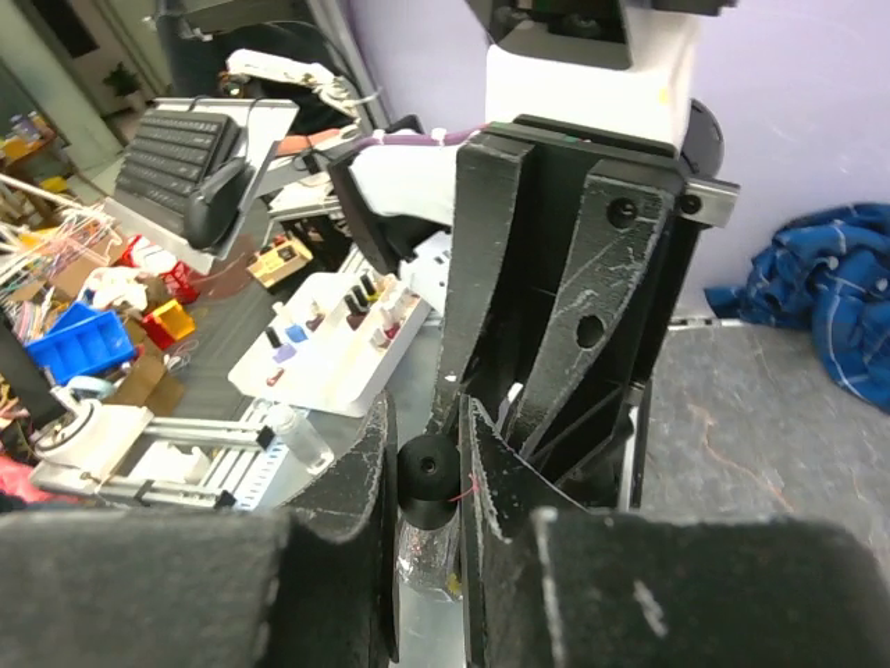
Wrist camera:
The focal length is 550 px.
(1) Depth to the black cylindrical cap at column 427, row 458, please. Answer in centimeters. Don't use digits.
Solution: twelve centimetres
